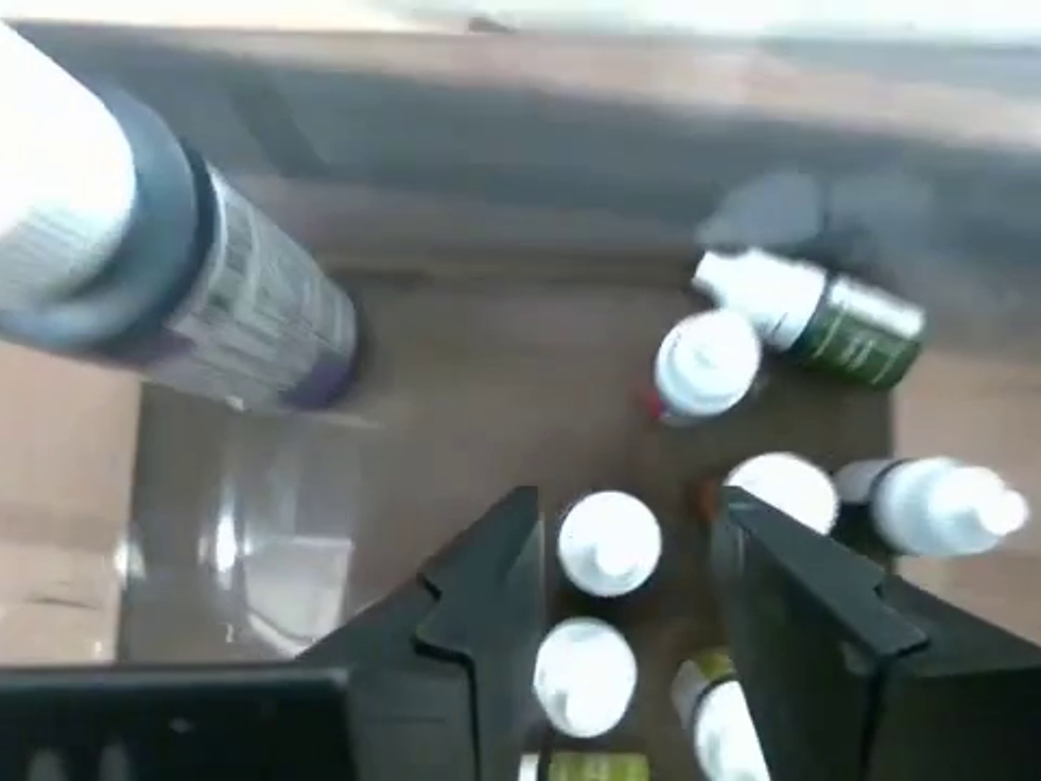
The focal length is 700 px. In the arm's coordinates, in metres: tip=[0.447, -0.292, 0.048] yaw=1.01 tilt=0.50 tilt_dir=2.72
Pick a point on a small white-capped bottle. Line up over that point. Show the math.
Small white-capped bottle: at (948, 510)
Where the gripper would land: (628, 504)
Offset right in the image: about 0.056 m
Offset up in the image: about 0.000 m
Image right, in the arm's axes = (cos(yaw), sin(yaw)) = (cos(1.01), sin(1.01)) = (0.532, 0.847)
Image up, in the arm's axes = (-sin(yaw), cos(yaw)) = (-0.847, 0.532)
Move = offset right * image right + offset up * image up = 0.056 * (0.532, 0.847) + 0.000 * (-0.847, 0.532) = (0.030, 0.047) m
Target = tip + move = (0.447, -0.292) + (0.030, 0.047) = (0.477, -0.245) m
Distance to move = sqrt(0.030^2 + 0.047^2) = 0.056 m
Already lined up (within 0.02 m)? 0.056 >= 0.02, so no
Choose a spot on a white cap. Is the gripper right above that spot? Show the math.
White cap: at (3, 226)
Where the gripper would land: (628, 504)
Offset right in the image: about -0.064 m
Offset up in the image: about 0.028 m
Image right, in the arm's axes = (cos(yaw), sin(yaw)) = (cos(1.01), sin(1.01)) = (0.532, 0.847)
Image up, in the arm's axes = (-sin(yaw), cos(yaw)) = (-0.847, 0.532)
Move = offset right * image right + offset up * image up = -0.064 * (0.532, 0.847) + 0.028 * (-0.847, 0.532) = (-0.058, -0.039) m
Target = tip + move = (0.447, -0.292) + (-0.058, -0.039) = (0.389, -0.331) m
Distance to move = sqrt((-0.058)^2 + (-0.039)^2) = 0.070 m
Lined up (within 0.02 m)? 0.070 >= 0.02, so no
